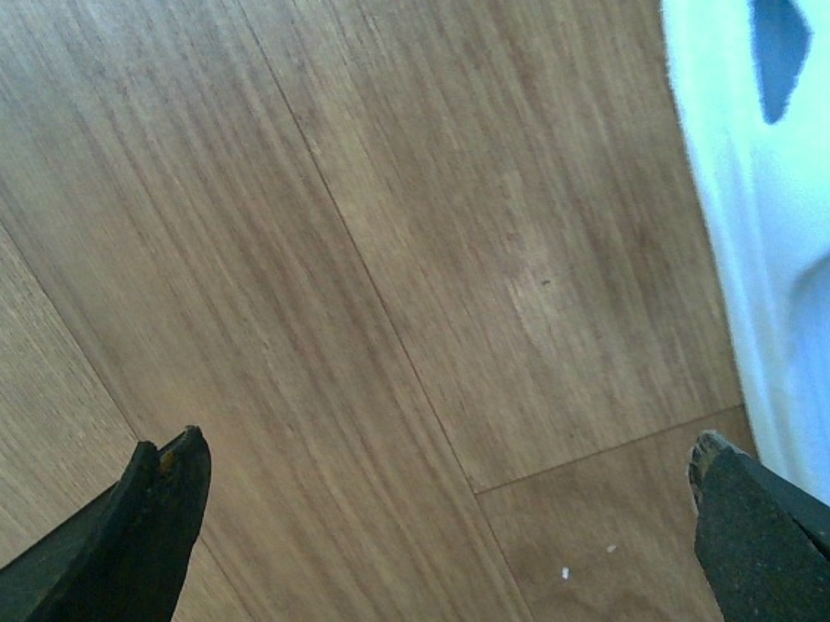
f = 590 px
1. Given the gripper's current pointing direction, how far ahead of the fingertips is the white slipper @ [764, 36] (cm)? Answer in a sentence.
In the gripper's forward direction, the gap from the tips to the white slipper @ [764, 36] measures 5.5 cm.
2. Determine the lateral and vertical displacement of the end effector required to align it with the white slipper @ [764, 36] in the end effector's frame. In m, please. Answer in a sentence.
To center the white slipper @ [764, 36] on the tool axis, the gripper moves 0.067 m to the right and 0.061 m up.
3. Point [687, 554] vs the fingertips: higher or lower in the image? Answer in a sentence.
In the image, point [687, 554] appears lower than the fingertips.
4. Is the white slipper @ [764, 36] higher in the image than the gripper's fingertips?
Yes.
